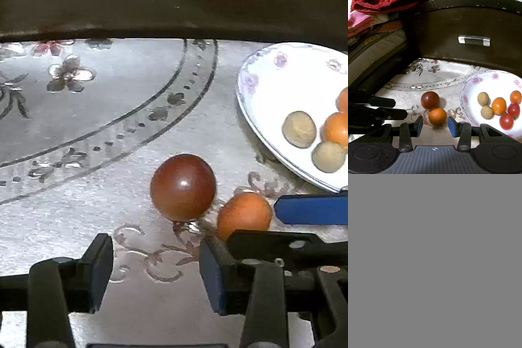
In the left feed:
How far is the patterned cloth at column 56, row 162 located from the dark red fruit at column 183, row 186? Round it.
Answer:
Just about 10 cm.
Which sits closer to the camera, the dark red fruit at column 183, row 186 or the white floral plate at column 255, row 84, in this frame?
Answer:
The dark red fruit is closer.
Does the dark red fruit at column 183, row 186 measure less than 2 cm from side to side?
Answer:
No
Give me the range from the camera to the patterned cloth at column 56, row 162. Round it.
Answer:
Around 25 cm.
